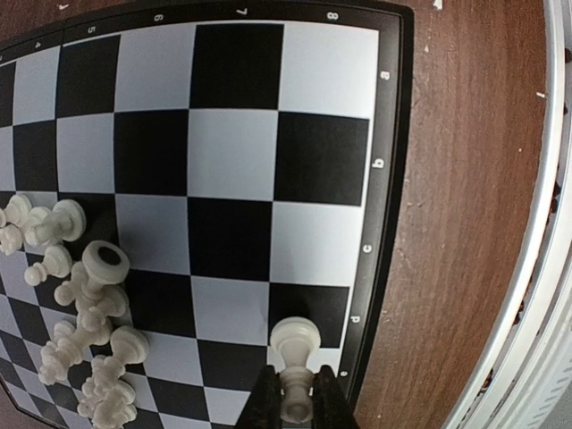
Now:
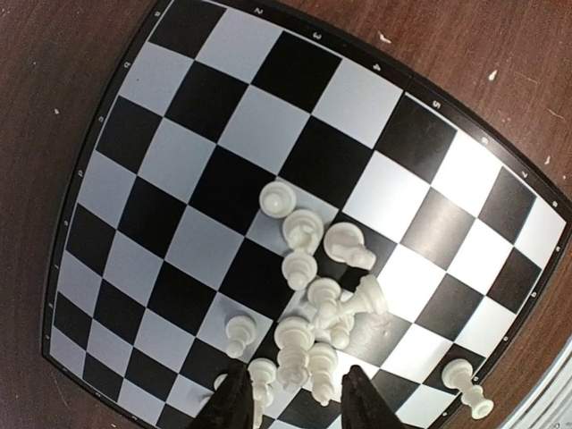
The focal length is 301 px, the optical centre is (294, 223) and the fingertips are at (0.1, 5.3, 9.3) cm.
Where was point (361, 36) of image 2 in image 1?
[45, 21]
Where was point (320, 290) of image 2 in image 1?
[74, 276]
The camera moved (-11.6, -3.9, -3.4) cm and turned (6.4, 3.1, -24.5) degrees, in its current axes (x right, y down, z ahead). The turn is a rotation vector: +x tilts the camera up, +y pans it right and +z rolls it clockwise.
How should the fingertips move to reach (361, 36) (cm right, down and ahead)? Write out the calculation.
Match in image 1: (45, 21)
Lens distortion: too large to triangulate
Depth ≈ 13.6 cm
Right of the camera ≈ 3.6 cm
Down from the camera ≈ -9.9 cm
Offset = (right, down, depth) − fingertips = (3.6, -9.9, 13.6) − (0.1, 5.3, 9.3) = (3.5, -15.2, 4.3) cm
If I closed now, would that point be between the fingertips? no
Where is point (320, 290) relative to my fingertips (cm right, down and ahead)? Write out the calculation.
Match in image 1: (74, 276)
Lens distortion: too large to triangulate
Depth ≈ 13.3 cm
Right of the camera = (x − centre x) × depth / focal length = (320 − 294) × 13.3 / 301 = 1.1 cm
Down from the camera = (y − centre y) × depth / focal length = (290 − 223) × 13.3 / 301 = 3.0 cm
Offset = (right, down, depth) − fingertips = (1.1, 3.0, 13.3) − (0.1, 5.3, 9.3) = (1.0, -2.3, 4.0) cm
If I closed now, would that point be between the fingertips? no
